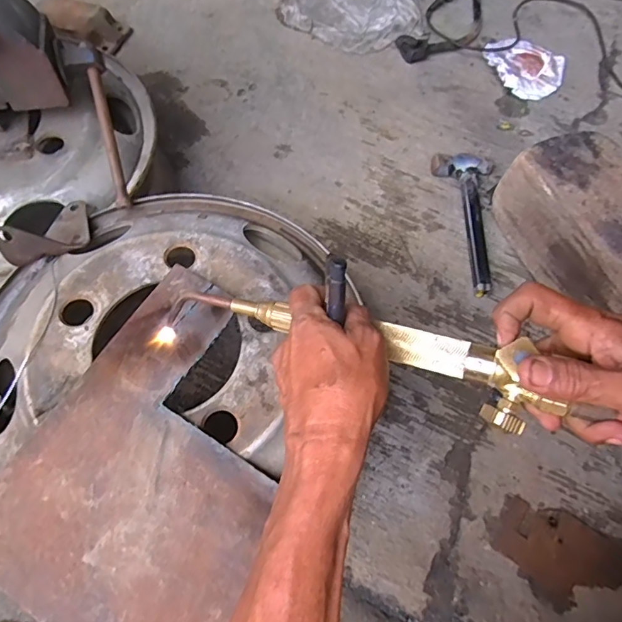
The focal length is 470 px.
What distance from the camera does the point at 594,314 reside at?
0.963ft

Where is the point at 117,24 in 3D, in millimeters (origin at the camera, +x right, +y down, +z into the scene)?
(-431, -636, 1017)

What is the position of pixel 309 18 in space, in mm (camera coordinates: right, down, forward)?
(-4, -679, 1073)

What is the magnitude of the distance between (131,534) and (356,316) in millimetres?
271

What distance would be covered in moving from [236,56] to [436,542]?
3.247 feet

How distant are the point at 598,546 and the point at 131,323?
63.9 centimetres

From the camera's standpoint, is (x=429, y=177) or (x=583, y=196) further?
(x=429, y=177)

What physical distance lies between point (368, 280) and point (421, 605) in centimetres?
45.2

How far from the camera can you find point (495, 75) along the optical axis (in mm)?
993

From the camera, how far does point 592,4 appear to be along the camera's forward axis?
115.3cm

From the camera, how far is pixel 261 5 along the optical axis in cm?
109.0

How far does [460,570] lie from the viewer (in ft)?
1.954

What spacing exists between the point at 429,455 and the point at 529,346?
39.9 centimetres

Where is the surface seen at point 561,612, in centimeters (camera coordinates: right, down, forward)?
(30.3, 36.5, 58.3)

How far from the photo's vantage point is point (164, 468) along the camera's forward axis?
1.381 feet

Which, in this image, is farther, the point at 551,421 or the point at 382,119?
the point at 382,119

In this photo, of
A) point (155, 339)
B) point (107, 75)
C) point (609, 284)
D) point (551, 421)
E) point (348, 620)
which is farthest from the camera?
point (107, 75)

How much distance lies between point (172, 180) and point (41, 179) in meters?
0.280

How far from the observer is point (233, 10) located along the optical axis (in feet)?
3.555

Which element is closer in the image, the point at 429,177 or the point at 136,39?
the point at 429,177

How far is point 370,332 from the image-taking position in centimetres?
30.9

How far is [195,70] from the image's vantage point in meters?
0.985

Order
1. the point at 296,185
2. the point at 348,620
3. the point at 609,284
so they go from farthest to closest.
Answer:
the point at 296,185, the point at 609,284, the point at 348,620
